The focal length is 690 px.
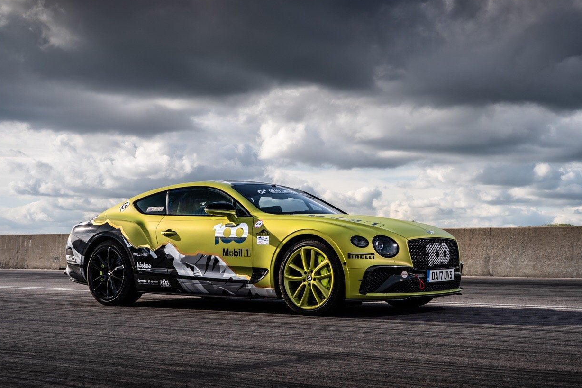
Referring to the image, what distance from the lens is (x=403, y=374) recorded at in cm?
385

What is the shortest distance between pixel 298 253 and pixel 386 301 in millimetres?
1568

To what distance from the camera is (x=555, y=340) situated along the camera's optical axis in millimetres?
4967

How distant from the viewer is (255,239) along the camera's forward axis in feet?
23.1

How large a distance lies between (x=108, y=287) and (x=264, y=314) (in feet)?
7.33

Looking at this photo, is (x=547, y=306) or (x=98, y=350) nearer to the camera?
(x=98, y=350)

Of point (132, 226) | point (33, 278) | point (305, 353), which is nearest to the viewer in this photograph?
point (305, 353)

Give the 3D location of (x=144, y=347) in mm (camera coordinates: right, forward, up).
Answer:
(-1045, 5005, -1093)

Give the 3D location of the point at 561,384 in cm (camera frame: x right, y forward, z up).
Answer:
(141, 357, -99)

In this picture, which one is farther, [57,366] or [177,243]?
[177,243]

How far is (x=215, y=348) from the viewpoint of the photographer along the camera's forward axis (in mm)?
4872

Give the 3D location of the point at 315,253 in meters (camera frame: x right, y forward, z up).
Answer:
(0.23, 6.66, -0.57)

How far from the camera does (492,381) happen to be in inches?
144

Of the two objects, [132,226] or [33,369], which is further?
[132,226]

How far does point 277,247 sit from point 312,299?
0.62 m

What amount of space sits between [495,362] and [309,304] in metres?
2.73

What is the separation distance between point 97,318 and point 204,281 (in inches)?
45.0

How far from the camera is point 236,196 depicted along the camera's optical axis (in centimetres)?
754

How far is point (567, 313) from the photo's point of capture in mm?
6709

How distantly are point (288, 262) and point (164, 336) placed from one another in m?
1.65

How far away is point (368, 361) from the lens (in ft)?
14.0

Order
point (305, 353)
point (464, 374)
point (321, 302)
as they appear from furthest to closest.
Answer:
point (321, 302), point (305, 353), point (464, 374)

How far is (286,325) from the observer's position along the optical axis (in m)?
6.04
